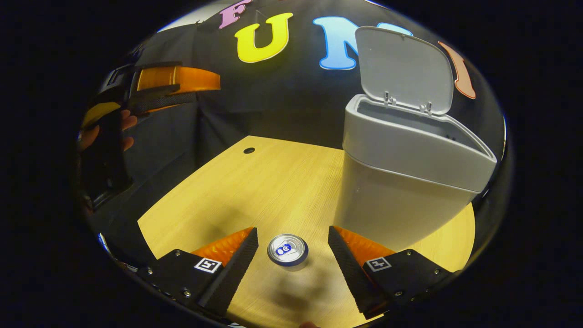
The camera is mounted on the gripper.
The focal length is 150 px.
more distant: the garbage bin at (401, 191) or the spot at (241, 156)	spot at (241, 156)
